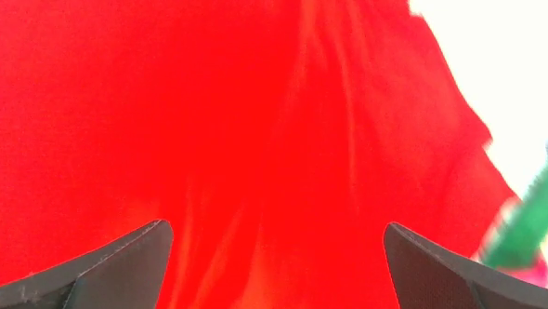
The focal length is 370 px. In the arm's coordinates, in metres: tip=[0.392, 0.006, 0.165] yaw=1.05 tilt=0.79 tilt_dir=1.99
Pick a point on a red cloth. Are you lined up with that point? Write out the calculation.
Red cloth: at (267, 105)
Spot straight below the gripper: (172, 163)
Error right in the picture ≈ 0.082 m
Error up in the picture ≈ 0.040 m
Picture right, in the arm's axes = (cos(yaw), sin(yaw)) = (cos(1.05), sin(1.05)) = (0.498, 0.867)
Picture up, in the arm's axes = (-sin(yaw), cos(yaw)) = (-0.867, 0.498)
Move = error right × picture right + error up × picture up = 0.082 × (0.498, 0.867) + 0.040 × (-0.867, 0.498) = (0.006, 0.091) m
Target = tip + move = (0.392, 0.006) + (0.006, 0.091) = (0.398, 0.097) m
Distance to move = √(0.006² + 0.091²) = 0.091 m
Lined up (within 0.02 m)? 0.091 ≥ 0.02, so no
